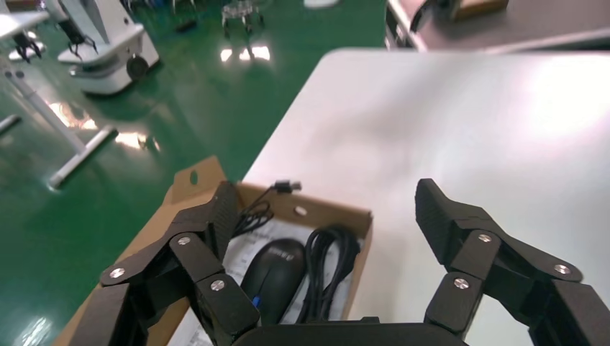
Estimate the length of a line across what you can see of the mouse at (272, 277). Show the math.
Real size ≈ 5.7 cm
Opposite edges: (250, 265), (296, 291)
Apparent size = √((296 - 250)² + (291 - 265)²) = 53 px
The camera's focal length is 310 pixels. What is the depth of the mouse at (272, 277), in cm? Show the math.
Distance from the camera = focal length · real size / apparent size = 310 · 5.7 / 53 = 33.3 cm
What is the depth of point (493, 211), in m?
0.36
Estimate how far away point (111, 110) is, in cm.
193.7
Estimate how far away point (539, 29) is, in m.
1.06
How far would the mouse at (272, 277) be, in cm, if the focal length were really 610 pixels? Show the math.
Distance from the camera = focal length · real size / apparent size = 610 · 5.7 / 53 = 65.6 cm
